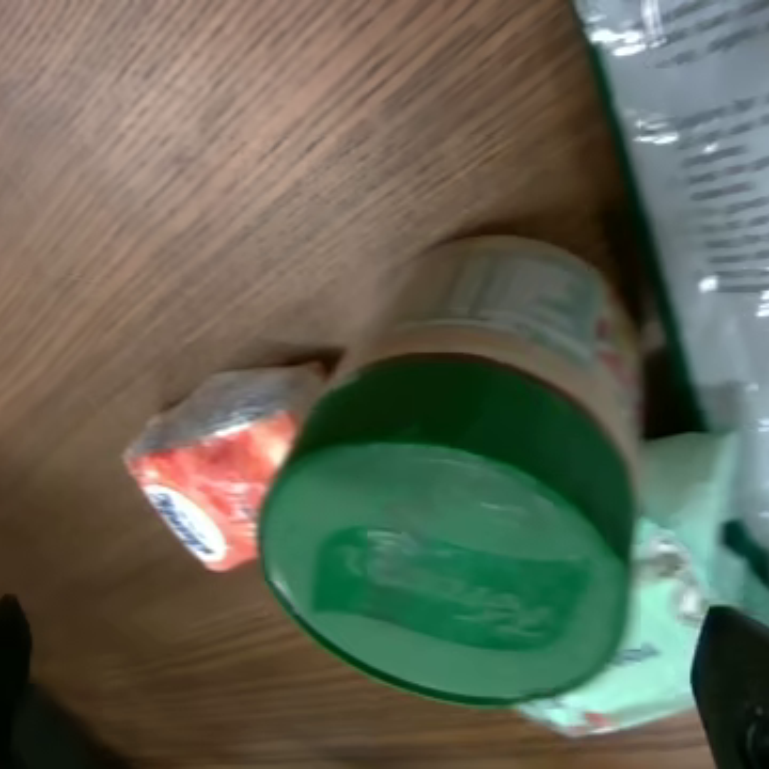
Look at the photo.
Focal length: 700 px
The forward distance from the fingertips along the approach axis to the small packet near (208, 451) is 10.5 centimeters.
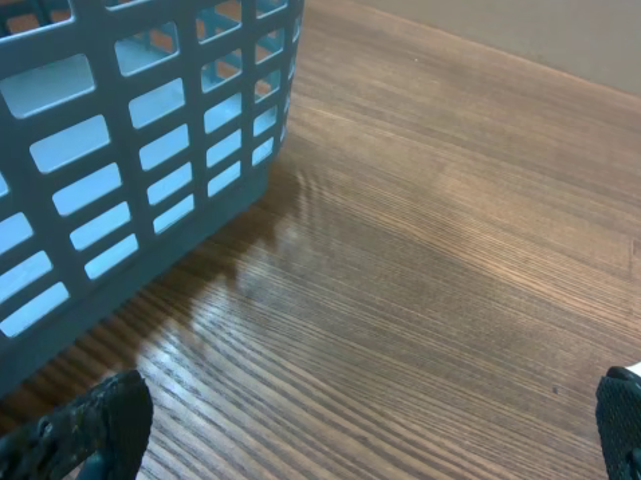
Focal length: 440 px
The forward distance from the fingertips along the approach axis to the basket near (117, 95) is 8.8 centimeters.
